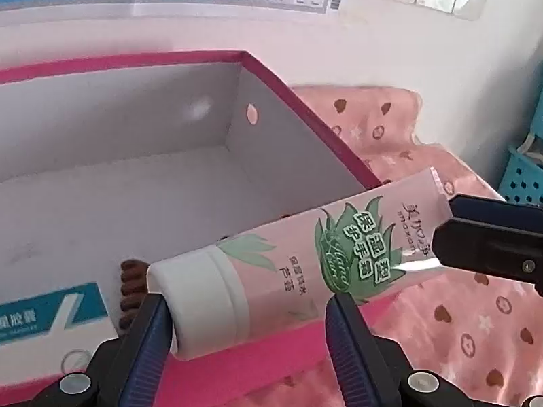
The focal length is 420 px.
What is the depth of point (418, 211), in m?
0.16
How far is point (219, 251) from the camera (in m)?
0.13
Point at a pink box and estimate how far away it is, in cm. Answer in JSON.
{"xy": [20, 182], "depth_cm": 32.4}
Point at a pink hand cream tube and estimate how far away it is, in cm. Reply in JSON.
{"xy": [266, 280], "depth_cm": 12.5}
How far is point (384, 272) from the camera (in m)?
0.14
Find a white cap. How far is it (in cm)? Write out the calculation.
Pixel: (189, 280)
Edge pixels: (178, 255), (209, 352)
Apparent size = sqrt((209 - 178)^2 + (352 - 255)^2) = 102 px
Actual size ≈ 3.0 cm
Depth = focal length * actual size / apparent size = 420 * 3.0 / 102 = 12.4 cm
